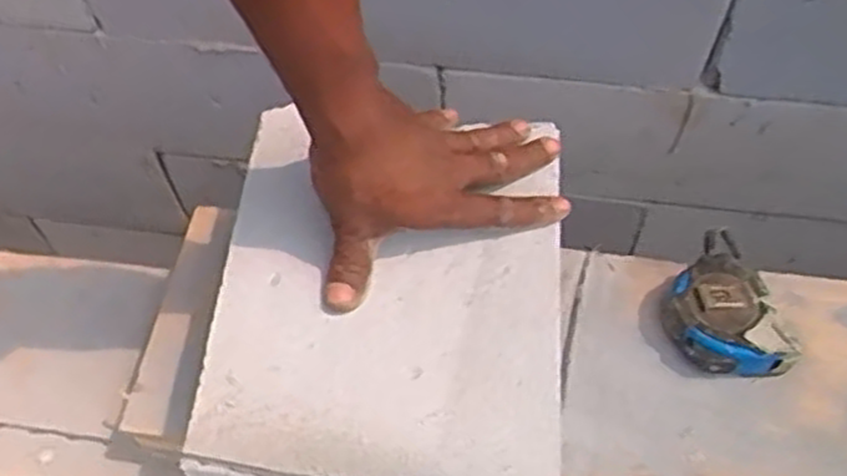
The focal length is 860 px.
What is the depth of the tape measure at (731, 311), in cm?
56.3
